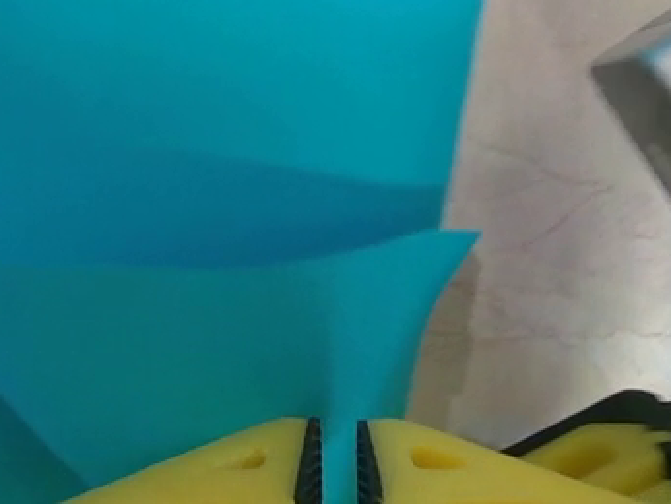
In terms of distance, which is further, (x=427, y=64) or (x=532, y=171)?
(x=532, y=171)

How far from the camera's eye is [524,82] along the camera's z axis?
0.458ft

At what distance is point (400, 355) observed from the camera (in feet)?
0.419

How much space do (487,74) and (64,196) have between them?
8.0cm

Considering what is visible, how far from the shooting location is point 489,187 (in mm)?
139

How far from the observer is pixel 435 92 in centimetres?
12.0

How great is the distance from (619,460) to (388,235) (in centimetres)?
5.1

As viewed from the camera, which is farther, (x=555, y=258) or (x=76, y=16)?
(x=555, y=258)

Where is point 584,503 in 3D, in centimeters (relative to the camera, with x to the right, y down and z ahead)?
(2.2, 2.2, 7.0)

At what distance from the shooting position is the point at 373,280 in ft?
0.388

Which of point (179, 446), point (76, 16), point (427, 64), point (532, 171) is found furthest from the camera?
point (532, 171)

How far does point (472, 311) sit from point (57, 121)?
9.0 centimetres

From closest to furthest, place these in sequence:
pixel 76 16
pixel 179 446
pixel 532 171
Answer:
1. pixel 76 16
2. pixel 179 446
3. pixel 532 171

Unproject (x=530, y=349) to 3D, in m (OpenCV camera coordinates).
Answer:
(0.041, 0.020, 0.163)

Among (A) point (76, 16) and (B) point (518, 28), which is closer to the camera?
(A) point (76, 16)

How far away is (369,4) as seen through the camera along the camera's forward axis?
10.4cm

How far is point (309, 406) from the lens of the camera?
113 millimetres

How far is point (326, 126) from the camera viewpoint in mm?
102

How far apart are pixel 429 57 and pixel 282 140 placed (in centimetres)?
3.4

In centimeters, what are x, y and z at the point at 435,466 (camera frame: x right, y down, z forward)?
(1.0, 2.2, 8.0)

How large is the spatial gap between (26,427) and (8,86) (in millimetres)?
36

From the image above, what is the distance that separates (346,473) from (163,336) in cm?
4.6

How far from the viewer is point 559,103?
15.0 centimetres
